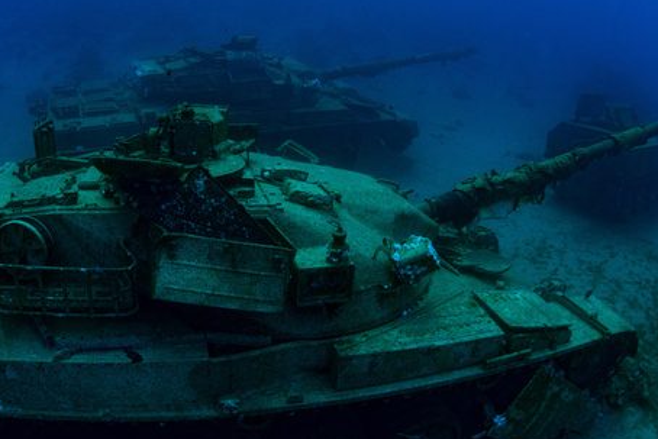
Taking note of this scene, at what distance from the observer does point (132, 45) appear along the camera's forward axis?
30.9 m

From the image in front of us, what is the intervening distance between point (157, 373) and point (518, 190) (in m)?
7.06

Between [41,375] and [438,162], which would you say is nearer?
[41,375]

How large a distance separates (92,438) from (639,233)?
14300 millimetres

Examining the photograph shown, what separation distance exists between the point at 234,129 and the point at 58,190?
111 inches

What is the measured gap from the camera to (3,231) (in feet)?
17.0

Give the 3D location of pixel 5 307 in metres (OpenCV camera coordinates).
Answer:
(-3.55, 0.97, 5.42)

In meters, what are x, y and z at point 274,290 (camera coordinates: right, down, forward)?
(-0.60, 0.75, 5.62)

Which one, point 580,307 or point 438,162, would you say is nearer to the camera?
point 580,307

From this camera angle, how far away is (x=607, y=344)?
7.99 m

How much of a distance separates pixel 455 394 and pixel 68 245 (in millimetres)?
5236

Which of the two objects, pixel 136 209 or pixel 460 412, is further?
pixel 460 412

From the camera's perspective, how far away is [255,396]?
604 centimetres

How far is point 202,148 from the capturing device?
6305 millimetres

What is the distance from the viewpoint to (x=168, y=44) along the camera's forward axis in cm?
3133

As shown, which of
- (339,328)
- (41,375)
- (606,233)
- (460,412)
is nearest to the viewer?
(41,375)

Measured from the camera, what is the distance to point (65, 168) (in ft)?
24.2

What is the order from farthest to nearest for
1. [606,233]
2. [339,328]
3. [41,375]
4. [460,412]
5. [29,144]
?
1. [29,144]
2. [606,233]
3. [460,412]
4. [339,328]
5. [41,375]

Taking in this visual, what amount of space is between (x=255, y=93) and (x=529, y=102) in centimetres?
1810

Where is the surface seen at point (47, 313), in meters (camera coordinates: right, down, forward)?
(-3.07, 1.03, 5.45)

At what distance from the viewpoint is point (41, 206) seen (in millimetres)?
5669

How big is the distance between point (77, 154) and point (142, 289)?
517cm

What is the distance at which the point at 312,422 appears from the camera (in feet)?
21.4
